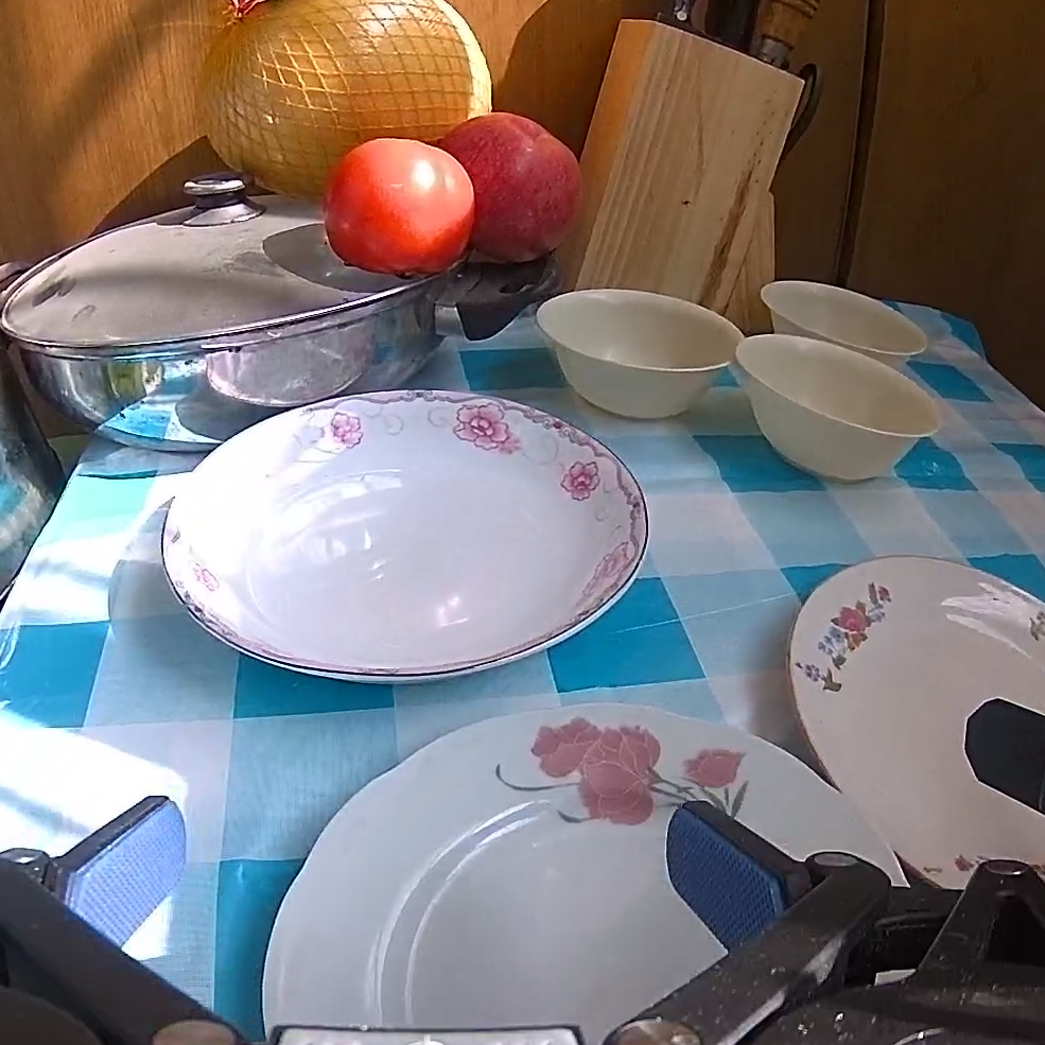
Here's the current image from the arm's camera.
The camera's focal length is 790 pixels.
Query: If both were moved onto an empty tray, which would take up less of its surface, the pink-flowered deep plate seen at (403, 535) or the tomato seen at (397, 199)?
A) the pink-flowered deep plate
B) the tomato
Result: B
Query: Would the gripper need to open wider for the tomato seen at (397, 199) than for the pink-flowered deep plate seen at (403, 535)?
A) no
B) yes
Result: A
